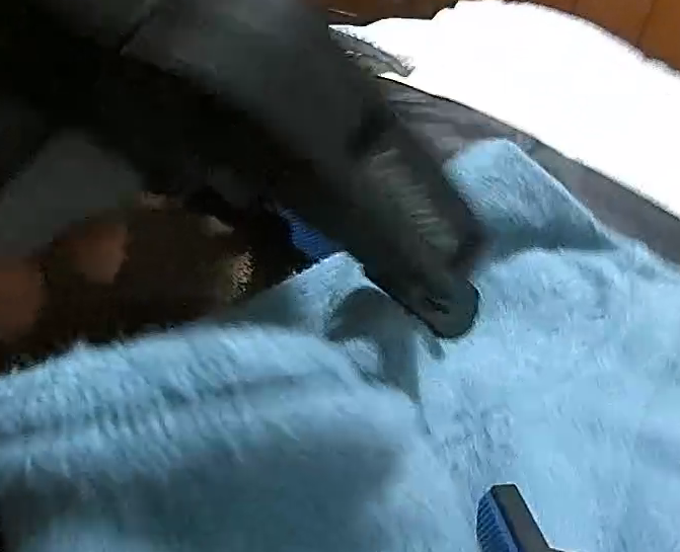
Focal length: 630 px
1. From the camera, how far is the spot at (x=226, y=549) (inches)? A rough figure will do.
3 in, roughly.
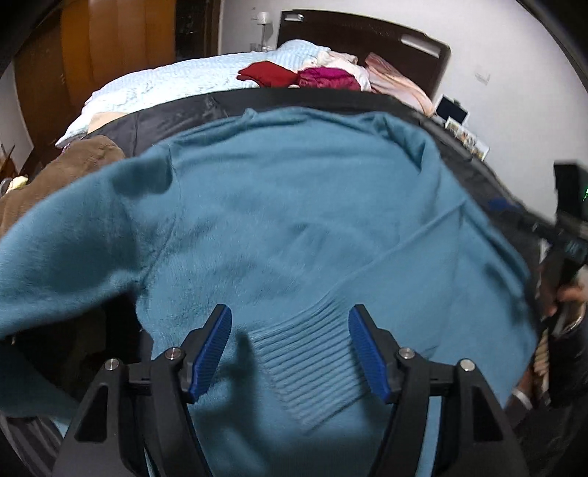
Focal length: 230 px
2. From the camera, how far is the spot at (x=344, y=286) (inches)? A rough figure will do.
6 in, roughly.
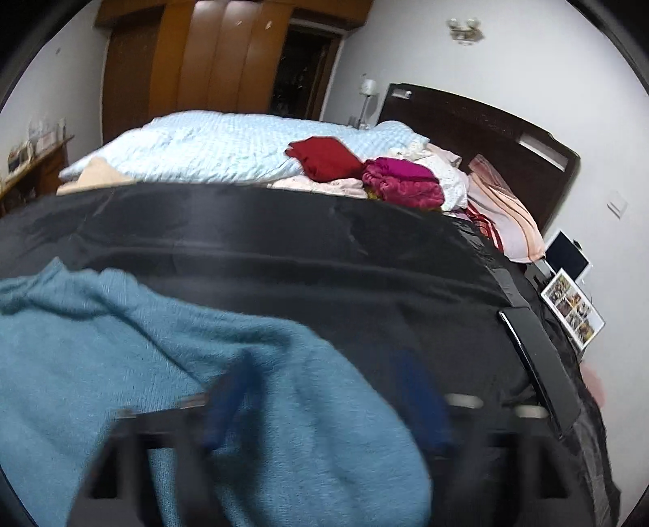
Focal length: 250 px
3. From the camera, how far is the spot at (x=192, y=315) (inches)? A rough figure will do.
5 in, roughly.
